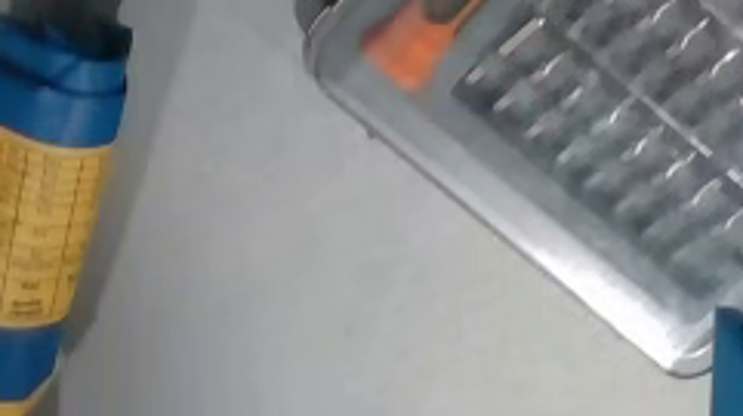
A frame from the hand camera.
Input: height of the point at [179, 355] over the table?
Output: 0.0 cm
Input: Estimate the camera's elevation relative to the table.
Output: 43.5 cm
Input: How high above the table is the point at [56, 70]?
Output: 3.1 cm
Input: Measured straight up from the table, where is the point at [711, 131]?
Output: 1.6 cm
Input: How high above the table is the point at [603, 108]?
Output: 1.6 cm
